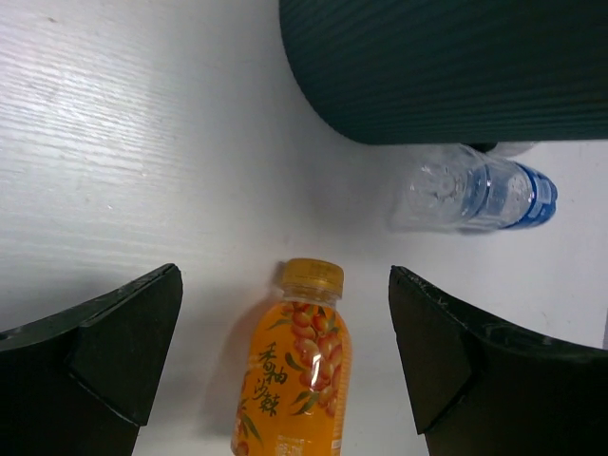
The bin near 456,71 — how far ahead of the fingertips along the approach axis? Tell me briefly. Looks like 2.8 inches.
How far laterally do the gripper fingers have to travel to be aligned with the bin near 456,71? Tell me briefly. Approximately 2.9 inches to the right.
